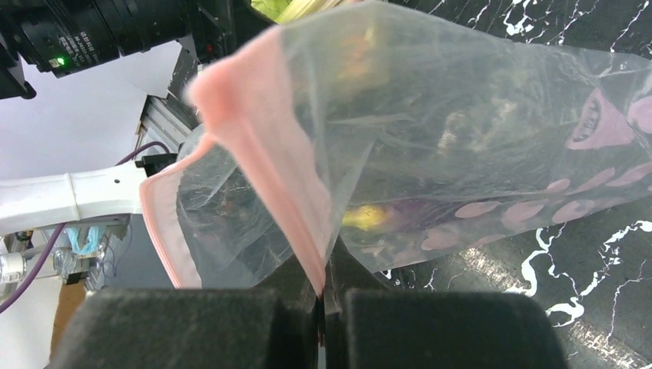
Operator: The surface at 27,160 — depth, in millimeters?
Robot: 638 millimeters
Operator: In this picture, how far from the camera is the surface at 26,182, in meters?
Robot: 0.395 meters
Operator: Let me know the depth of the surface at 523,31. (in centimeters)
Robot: 34.4 centimeters
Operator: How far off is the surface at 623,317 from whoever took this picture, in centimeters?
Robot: 29.6 centimeters
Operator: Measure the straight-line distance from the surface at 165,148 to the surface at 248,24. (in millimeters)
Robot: 496 millimeters
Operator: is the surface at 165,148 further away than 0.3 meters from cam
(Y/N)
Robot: Y
